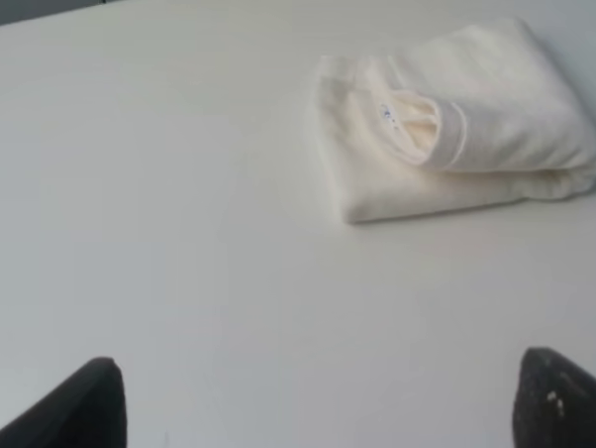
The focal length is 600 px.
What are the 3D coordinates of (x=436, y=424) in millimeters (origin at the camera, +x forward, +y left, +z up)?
(396, -91, -132)

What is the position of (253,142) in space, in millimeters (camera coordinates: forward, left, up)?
(545, 40, 74)

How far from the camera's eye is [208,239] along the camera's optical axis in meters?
0.487

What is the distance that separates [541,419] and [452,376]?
0.317 meters

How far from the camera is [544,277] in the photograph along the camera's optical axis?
0.457 m

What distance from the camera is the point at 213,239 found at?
0.487m

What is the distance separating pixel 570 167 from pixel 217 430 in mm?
322

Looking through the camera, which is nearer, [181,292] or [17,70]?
[181,292]

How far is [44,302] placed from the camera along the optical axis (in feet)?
1.503

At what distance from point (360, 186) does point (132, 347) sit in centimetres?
21.1

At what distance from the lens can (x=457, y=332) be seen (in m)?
0.433

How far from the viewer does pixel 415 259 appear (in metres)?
0.469

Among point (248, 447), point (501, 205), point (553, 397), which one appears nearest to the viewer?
point (553, 397)

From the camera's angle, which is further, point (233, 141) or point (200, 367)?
point (233, 141)

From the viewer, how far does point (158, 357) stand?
43.1 centimetres

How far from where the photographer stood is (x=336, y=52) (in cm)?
61.0

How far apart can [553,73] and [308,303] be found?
27.1 centimetres
